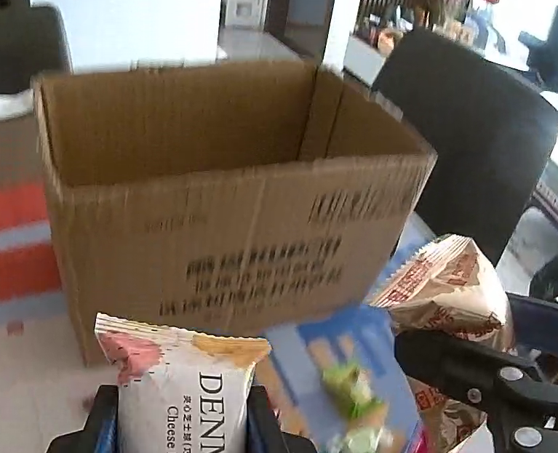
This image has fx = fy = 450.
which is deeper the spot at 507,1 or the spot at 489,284 The spot at 507,1.
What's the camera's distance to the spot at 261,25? ~357.3 cm.
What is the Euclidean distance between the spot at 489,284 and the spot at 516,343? ~2.9 cm.
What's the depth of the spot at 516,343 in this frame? ~15.4 cm.
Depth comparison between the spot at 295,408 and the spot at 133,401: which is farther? The spot at 295,408.
